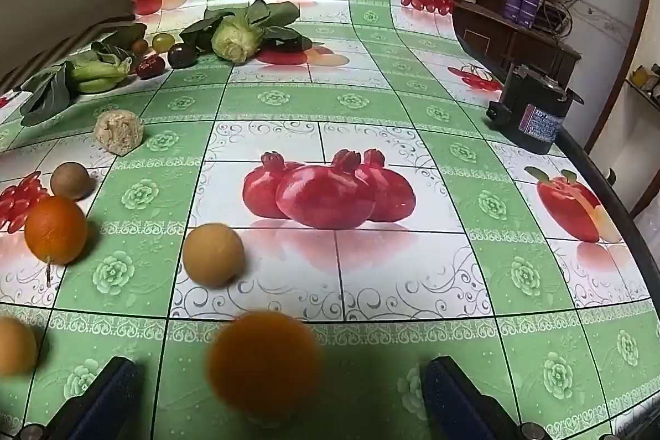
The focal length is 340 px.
Question: narrower than 5 centimetres, the brown fruit at (211, 247)? Reply YES or NO.
Answer: YES

Question: What's the distance from my viewpoint to the brown fruit at (211, 247)? Say it as you would aloud.
Answer: Twelve centimetres

